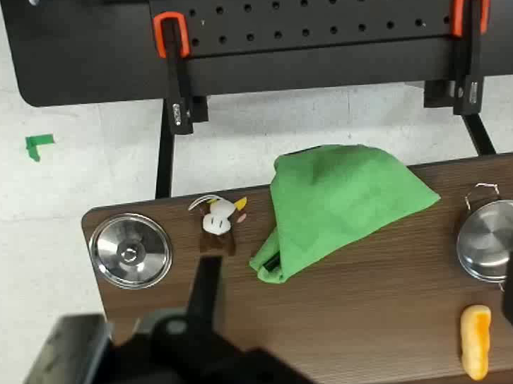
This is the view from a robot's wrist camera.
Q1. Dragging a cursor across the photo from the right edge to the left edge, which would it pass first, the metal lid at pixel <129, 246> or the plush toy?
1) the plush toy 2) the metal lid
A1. 1) the plush toy

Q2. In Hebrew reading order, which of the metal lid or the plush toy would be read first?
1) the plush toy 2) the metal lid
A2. 1) the plush toy

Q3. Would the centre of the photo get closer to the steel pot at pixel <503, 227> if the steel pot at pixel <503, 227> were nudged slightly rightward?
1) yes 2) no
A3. 2) no

